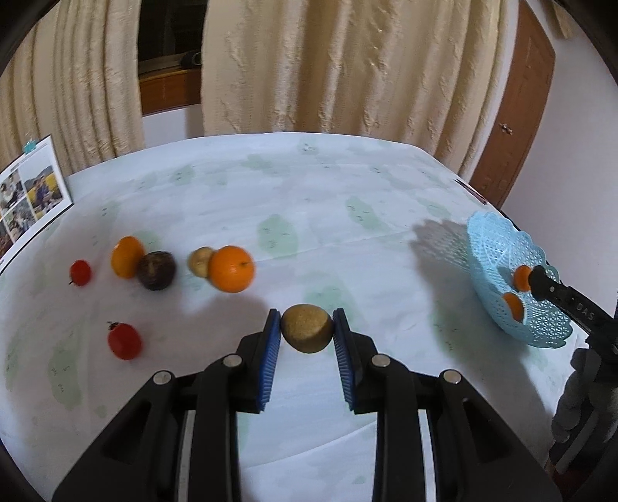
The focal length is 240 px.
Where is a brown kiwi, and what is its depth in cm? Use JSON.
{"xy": [306, 328], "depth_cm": 11.0}
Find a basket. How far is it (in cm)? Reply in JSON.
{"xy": [491, 247], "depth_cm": 27.3}
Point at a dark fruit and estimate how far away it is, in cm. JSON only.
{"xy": [156, 269], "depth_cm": 18.1}
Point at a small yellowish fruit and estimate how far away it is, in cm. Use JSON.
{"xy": [200, 260], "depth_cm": 19.5}
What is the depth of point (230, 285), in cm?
18.6
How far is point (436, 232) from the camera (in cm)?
30.5
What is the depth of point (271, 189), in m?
0.323
